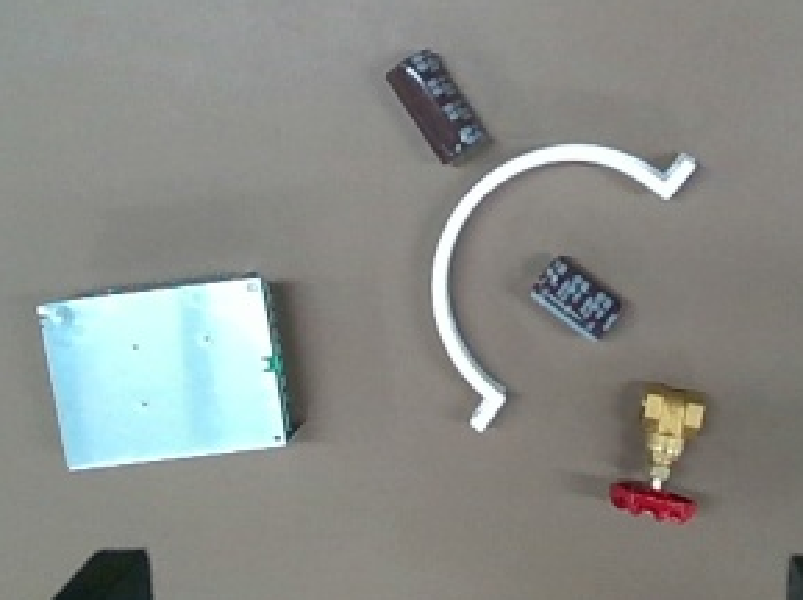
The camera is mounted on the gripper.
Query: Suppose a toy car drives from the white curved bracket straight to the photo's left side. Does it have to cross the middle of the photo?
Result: yes
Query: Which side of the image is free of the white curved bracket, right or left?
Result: left
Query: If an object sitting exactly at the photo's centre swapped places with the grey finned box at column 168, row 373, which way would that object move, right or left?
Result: left
